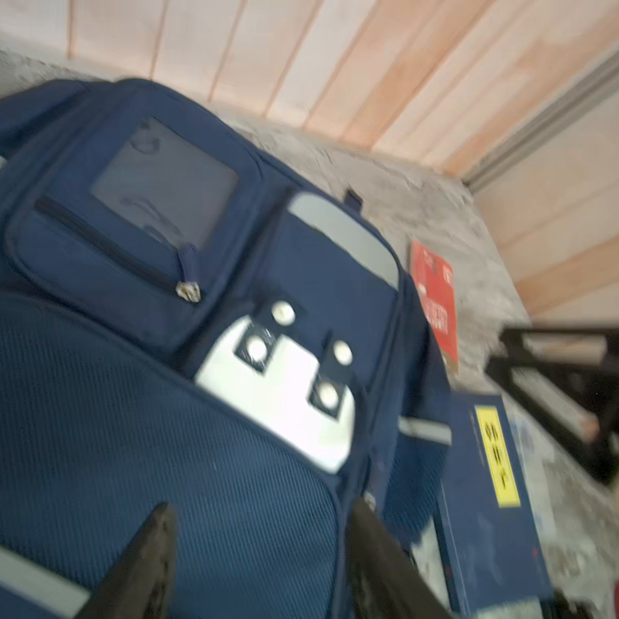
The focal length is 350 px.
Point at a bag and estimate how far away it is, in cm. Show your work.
Position in the image: (109, 325)
Endpoints: (68, 585), (164, 87)
Size in pixels = √((164 - 68)² + (585 - 87)²) = 507 px
Physical size ≈ 28.8 cm
Distance from the camera = focal length × physical size / size in pixels = 350 × 28.8 / 507 = 19.9 cm
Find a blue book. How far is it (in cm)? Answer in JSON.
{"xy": [483, 519], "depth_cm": 34.0}
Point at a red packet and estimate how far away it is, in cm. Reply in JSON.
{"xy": [432, 272], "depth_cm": 46.3}
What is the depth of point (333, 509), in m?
0.212
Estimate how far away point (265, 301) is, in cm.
24.2
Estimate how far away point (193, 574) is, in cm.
16.5
